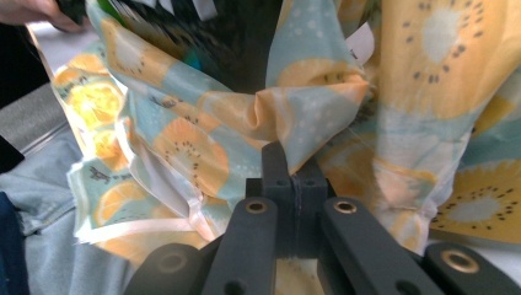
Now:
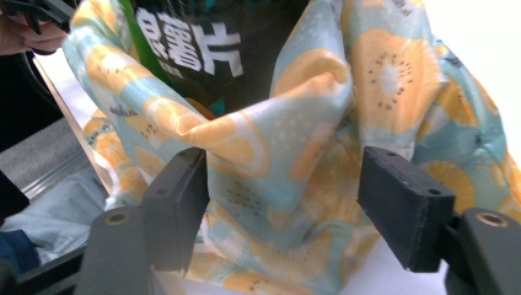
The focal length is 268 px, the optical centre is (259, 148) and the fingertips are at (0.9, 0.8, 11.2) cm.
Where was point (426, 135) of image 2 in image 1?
[503, 123]
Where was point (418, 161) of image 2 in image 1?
[480, 160]
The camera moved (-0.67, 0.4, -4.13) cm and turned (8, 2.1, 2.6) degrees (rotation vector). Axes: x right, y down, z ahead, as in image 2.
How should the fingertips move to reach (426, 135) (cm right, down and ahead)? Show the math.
In image 1: (503, 123)
Lens distortion: small
With the camera's turn undone = (503, 123) rotated by (-8, -2.1, -2.6) degrees = (484, 150)
Disparity in x = 484 − 426 = 58 px
Pixels from centre = 484 − 259 = 225 px
Depth = (focal length × move right − pixels from centre × move ahead) / disparity = (268 × (-0.67) − 225 × (-4.13)) / 58 = (-179.56 − (-929.25)) / 58 = 749.69 / 58 = 12.9 cm
Right of the camera ≈ 8.2 cm
Down from the camera ≈ -0.6 cm
Offset = (right, down, depth) − fingertips = (8.2, -0.6, 12.9) − (0.9, 0.8, 11.2) = (7.3, -1.4, 1.7) cm
Would closing now pinch that exact spot? no
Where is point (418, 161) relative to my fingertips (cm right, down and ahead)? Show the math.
In image 1: (480, 160)
Lens distortion: small
With the camera's turn undone = (480, 160) rotated by (-8, -2.1, -2.6) degrees = (468, 187)
Disparity in x = 468 − 418 = 50 px
Pixels from centre = 468 − 259 = 209 px
Depth = (focal length × move right − pixels from centre × move ahead) / disparity = (268 × (-0.67) − 209 × (-4.13)) / 50 = (-179.56 − (-863.17)) / 50 = 683.61 / 50 = 13.7 cm
Right of the camera = (x − centre x) × depth / focal length = (418 − 259) × 13.7 / 268 = 8.1 cm
Down from the camera = (y − centre y) × depth / focal length = (161 − 148) × 13.7 / 268 = 0.7 cm
Offset = (right, down, depth) − fingertips = (8.1, 0.7, 13.7) − (0.9, 0.8, 11.2) = (7.2, -0.1, 2.5) cm
Would closing now pinch that exact spot? no
